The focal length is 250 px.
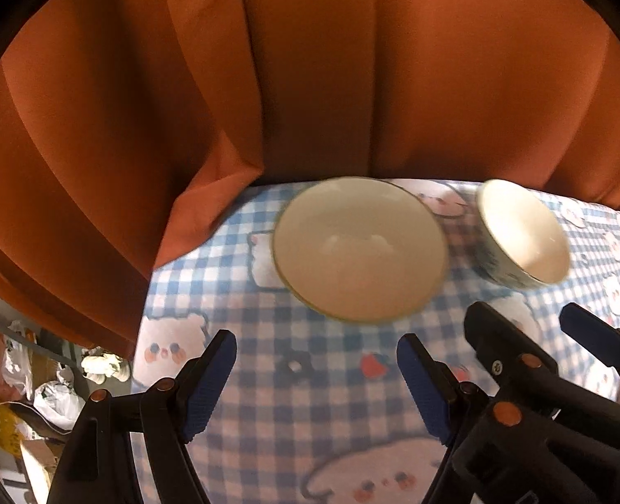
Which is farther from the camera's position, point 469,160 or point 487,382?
point 469,160

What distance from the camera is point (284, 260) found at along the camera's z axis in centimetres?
16.9

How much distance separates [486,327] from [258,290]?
0.19m

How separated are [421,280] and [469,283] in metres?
0.10

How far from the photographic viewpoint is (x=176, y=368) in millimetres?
189

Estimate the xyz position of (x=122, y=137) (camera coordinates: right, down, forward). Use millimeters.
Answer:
(-201, -126, 196)

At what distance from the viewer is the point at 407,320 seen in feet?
0.67

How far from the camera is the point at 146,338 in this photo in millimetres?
204

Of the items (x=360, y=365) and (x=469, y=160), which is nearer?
(x=360, y=365)

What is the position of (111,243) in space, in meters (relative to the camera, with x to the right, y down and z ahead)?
(-0.256, -0.015, 0.254)

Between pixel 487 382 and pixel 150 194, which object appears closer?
pixel 487 382

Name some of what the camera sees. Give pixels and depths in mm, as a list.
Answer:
- table (312,411): 168 mm
- floor (123,389): 753 mm
- orange curtain (312,81): 180 mm

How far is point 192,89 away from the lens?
0.19m

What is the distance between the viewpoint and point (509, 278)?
0.17m

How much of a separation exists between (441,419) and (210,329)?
7.91 inches

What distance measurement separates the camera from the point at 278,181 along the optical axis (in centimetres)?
30.4

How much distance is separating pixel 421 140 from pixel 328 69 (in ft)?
0.48

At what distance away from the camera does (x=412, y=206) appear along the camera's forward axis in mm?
191
